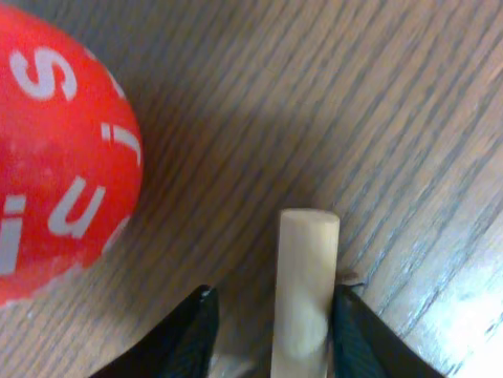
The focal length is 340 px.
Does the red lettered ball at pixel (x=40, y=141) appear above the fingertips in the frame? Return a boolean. True
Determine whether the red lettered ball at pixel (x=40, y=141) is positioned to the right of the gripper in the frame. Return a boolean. False
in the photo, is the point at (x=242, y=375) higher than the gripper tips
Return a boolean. False
